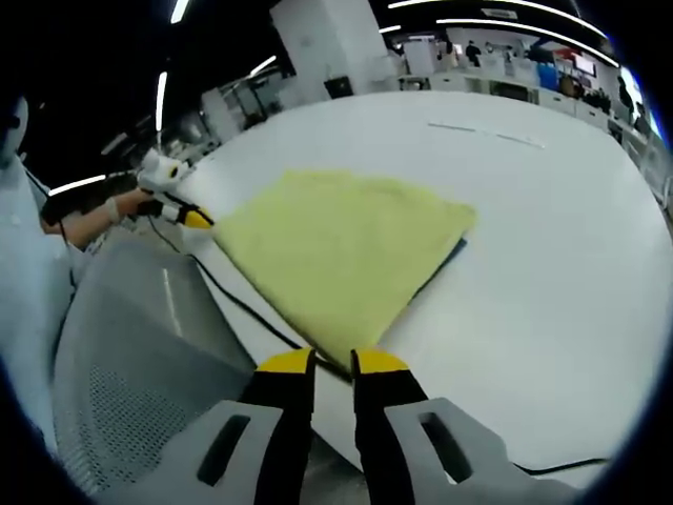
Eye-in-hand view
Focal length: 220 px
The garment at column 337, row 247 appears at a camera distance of 246 millimeters.
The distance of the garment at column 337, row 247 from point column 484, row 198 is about 195 millimeters.
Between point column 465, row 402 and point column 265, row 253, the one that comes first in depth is point column 465, row 402.
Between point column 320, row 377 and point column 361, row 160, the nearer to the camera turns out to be point column 320, row 377.
